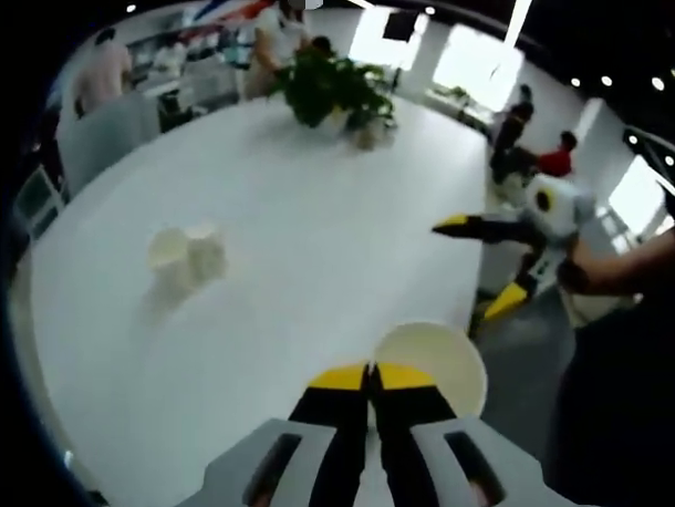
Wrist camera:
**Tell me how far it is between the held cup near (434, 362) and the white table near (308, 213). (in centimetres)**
about 38.8 cm

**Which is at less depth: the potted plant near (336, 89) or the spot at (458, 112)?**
the potted plant near (336, 89)

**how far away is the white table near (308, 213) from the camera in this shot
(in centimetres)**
about 46.4 cm

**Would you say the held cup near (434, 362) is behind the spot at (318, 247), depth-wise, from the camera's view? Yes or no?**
no

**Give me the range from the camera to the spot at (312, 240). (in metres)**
about 0.418 m

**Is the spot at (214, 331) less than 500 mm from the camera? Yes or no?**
yes

